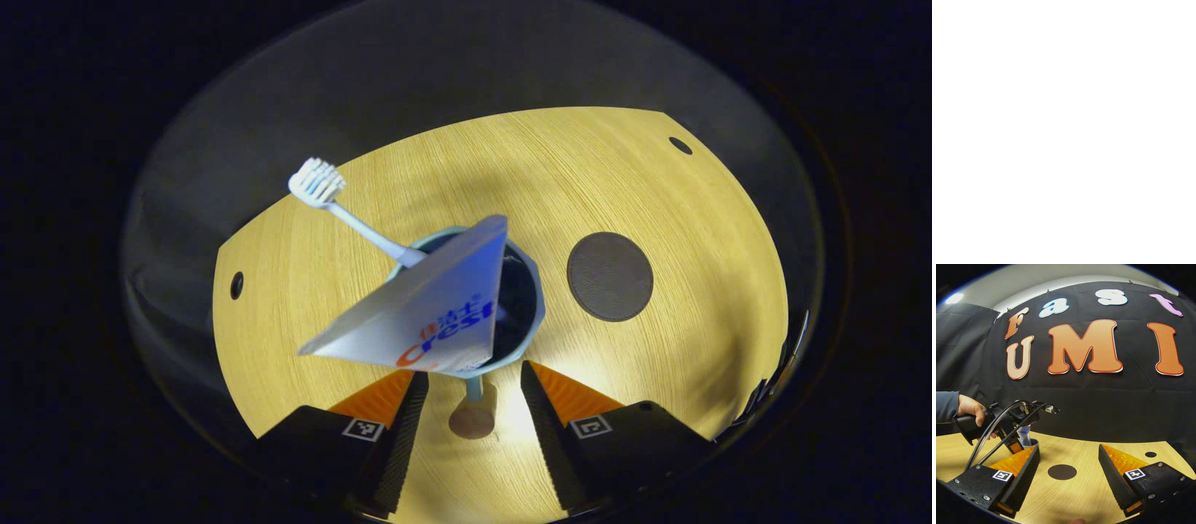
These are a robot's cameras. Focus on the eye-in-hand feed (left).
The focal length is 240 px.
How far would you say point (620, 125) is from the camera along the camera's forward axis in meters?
0.335

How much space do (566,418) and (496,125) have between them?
465 mm

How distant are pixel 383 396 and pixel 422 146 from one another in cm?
41.9

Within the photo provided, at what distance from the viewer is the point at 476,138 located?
0.353 metres

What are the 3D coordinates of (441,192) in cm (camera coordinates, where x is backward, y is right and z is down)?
(-34.5, -3.9, -13.5)

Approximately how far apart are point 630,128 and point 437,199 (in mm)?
480

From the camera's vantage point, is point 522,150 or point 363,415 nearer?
point 363,415

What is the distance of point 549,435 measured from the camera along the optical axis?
0.065 metres

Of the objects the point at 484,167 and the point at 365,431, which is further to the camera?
the point at 484,167

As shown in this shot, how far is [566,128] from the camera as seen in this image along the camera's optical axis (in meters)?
0.343

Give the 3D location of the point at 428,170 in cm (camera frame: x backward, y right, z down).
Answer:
(-35.1, -6.0, -18.2)

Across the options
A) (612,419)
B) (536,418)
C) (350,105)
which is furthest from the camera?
(350,105)

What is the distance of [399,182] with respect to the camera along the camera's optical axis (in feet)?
1.157

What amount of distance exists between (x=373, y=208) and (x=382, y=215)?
25 millimetres

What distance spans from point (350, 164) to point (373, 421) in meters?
0.463

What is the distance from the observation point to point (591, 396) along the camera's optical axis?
0.080 meters

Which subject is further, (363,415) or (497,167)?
(497,167)

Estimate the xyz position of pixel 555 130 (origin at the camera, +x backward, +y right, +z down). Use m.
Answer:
(-0.345, 0.171, -0.297)

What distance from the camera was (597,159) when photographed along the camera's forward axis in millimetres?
333

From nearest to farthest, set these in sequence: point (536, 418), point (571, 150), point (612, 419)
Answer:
point (612, 419) → point (536, 418) → point (571, 150)

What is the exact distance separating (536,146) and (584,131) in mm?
124

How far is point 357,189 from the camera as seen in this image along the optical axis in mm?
360

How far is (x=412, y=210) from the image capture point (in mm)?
343
